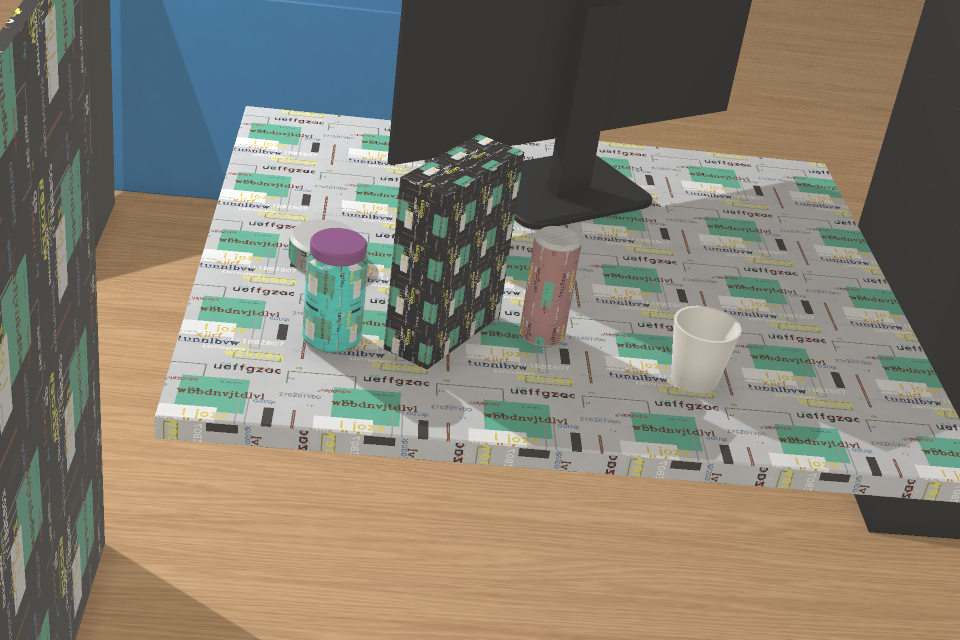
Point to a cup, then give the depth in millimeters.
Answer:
(702, 347), 1509 millimeters

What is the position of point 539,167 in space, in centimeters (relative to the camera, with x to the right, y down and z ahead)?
(8.4, -21.6, 197.0)

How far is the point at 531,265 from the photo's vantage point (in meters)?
1.554

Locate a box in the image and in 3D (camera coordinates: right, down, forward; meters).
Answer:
(451,249), at (-0.030, -0.074, 1.465)

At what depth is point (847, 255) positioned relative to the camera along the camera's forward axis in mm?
1876

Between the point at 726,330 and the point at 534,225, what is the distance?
14.34 inches

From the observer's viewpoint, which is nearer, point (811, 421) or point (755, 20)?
point (811, 421)

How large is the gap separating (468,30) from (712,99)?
45.9 cm

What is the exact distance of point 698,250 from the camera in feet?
6.028

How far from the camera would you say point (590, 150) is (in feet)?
6.178

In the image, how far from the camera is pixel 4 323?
167.5cm

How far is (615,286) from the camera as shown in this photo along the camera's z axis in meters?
1.731

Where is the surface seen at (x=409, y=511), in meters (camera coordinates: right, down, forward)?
(-0.136, 0.370, 2.687)

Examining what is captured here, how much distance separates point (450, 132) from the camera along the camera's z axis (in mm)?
1771

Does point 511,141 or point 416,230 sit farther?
point 511,141

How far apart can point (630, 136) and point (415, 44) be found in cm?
270.6

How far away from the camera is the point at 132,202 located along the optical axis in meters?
3.586

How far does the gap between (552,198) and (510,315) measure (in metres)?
0.303

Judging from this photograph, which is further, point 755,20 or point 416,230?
point 755,20
